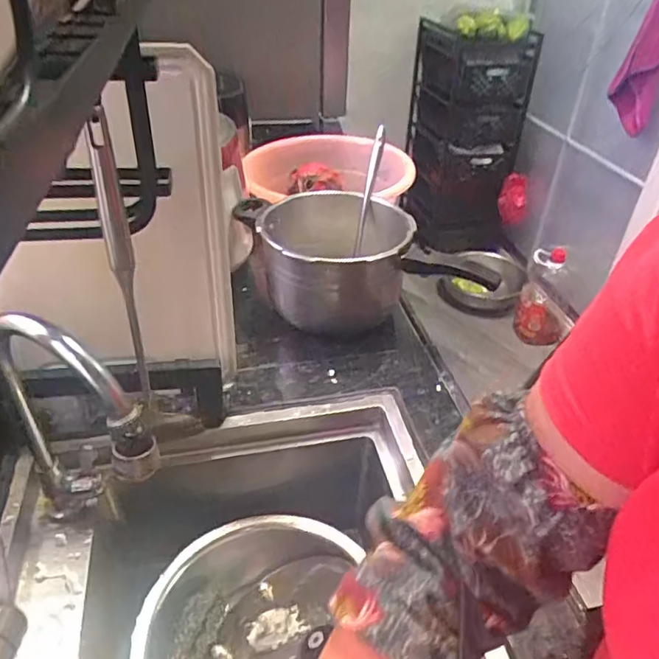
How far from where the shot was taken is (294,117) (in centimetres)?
123.1

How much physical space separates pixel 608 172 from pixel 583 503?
1895mm

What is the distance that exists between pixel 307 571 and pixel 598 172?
68.08 inches

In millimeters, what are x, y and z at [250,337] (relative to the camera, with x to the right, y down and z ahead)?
(-108, 11, 752)

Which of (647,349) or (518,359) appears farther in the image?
(518,359)

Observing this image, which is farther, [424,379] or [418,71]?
[418,71]

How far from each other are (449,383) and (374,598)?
1.316 ft

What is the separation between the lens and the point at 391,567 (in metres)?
0.331

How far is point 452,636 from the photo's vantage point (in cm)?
31.3

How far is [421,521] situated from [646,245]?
195 millimetres

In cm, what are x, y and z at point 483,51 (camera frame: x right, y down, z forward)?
(45.3, -81.6, 160.4)

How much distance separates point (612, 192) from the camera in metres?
1.902

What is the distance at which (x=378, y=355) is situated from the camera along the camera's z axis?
74.1 cm

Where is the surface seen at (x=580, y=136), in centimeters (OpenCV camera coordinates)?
(78.5, -60.5, 171.1)

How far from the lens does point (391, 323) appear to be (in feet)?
2.514

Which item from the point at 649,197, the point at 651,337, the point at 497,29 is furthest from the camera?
the point at 497,29

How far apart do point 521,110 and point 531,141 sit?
108 mm

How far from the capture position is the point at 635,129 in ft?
4.696

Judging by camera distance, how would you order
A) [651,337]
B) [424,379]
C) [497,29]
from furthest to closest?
[497,29], [424,379], [651,337]

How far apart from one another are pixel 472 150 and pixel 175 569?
154.9 centimetres

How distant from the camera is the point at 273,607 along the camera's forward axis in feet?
2.017

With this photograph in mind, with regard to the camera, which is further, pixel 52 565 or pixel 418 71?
pixel 418 71

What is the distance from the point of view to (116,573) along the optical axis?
0.673 metres
